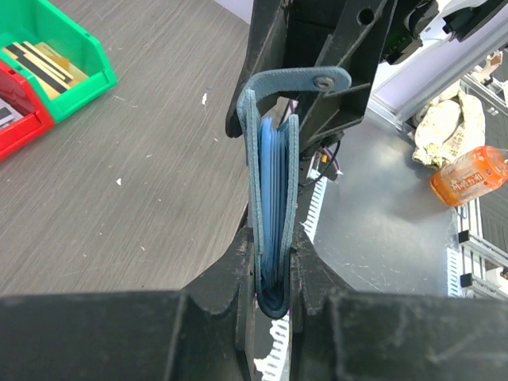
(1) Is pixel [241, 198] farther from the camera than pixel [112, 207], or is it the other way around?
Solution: Pixel [241, 198]
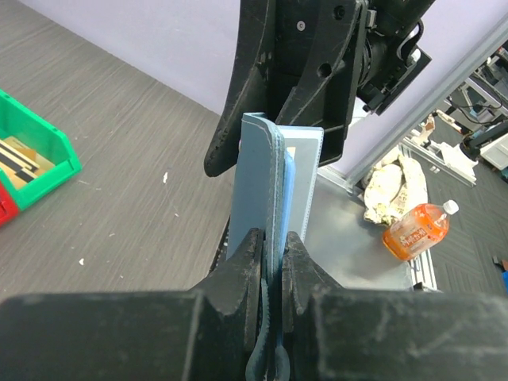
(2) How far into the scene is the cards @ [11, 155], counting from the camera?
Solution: 22.7 inches
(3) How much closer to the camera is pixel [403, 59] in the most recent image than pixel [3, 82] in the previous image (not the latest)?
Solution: 5.7 inches
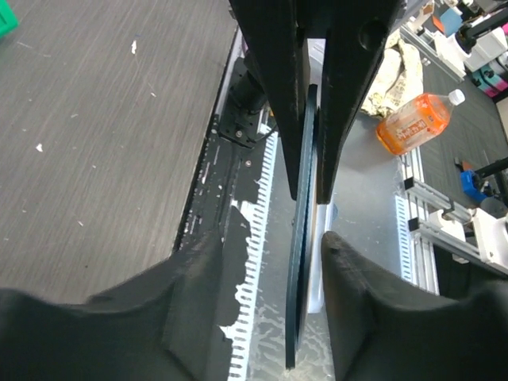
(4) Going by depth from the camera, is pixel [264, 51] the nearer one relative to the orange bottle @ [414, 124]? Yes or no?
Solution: Yes
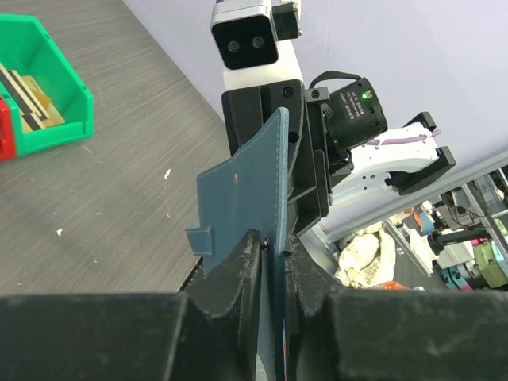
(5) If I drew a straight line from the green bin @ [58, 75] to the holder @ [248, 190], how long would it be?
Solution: 19.8 inches
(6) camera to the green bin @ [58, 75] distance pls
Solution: 21.0 inches
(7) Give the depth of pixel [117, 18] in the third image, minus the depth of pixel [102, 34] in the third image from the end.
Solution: -11.2 inches
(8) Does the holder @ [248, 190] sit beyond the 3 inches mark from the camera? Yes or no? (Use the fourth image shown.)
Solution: Yes
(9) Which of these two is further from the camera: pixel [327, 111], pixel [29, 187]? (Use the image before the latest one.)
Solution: Pixel [29, 187]
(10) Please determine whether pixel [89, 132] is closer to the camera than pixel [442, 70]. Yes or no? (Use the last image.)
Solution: Yes
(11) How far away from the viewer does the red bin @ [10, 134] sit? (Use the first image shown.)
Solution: 17.4 inches
